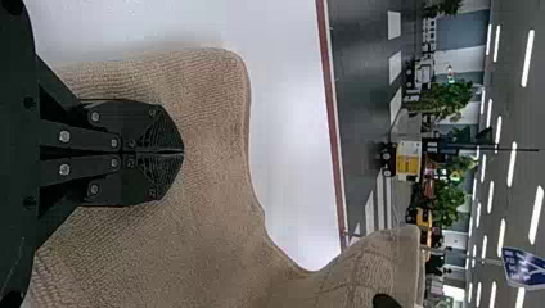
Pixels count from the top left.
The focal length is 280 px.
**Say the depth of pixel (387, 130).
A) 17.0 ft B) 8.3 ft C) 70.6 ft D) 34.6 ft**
A)

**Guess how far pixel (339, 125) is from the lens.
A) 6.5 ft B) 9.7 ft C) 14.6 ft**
B)

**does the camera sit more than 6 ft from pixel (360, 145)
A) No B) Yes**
B)

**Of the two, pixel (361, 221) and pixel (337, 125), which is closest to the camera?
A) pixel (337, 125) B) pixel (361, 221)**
A)

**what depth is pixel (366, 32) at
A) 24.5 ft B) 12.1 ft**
B)

